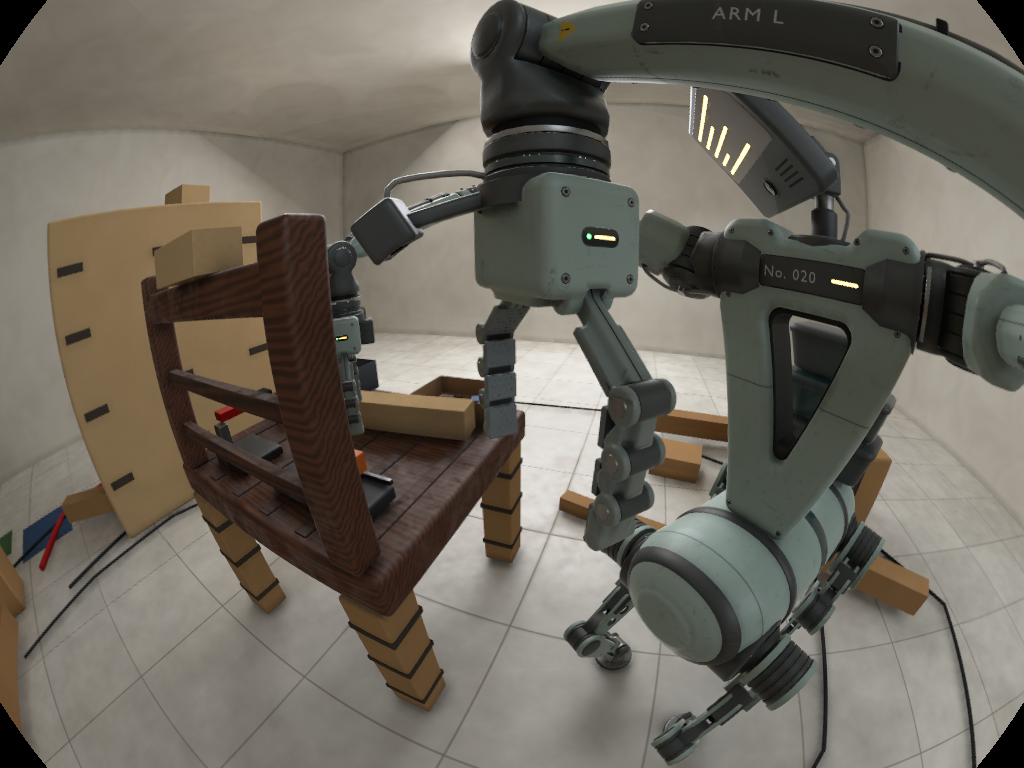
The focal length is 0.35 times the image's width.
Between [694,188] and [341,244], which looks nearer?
[341,244]

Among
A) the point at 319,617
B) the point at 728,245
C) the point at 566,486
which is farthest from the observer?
the point at 566,486

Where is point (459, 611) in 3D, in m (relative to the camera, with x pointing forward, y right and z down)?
(0.860, -0.145, 0.627)

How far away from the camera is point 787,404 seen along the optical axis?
0.416 metres

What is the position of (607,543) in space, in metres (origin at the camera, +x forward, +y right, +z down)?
(0.151, 0.043, 0.073)

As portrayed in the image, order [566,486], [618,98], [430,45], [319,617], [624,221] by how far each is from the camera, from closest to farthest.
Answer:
1. [624,221]
2. [319,617]
3. [566,486]
4. [430,45]
5. [618,98]

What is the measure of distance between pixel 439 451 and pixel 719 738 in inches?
36.68

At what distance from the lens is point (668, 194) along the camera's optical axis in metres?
2.961

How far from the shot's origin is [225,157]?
7.863 ft

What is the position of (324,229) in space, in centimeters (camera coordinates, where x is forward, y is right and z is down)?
(30.7, -18.7, -15.4)

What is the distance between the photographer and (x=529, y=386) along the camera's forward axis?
2.573 metres

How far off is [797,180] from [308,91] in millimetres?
3614

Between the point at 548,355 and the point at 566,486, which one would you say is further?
the point at 548,355

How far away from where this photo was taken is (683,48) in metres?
0.071

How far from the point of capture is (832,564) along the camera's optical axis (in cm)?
45.3

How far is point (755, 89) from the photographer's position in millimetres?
68

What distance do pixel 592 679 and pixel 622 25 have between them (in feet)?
3.327

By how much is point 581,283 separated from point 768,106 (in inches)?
12.39

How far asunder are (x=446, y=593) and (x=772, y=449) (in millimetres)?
912

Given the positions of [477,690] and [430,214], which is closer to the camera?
[430,214]

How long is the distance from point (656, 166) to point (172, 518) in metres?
4.381

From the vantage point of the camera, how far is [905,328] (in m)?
0.208

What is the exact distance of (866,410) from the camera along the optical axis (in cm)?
26.4
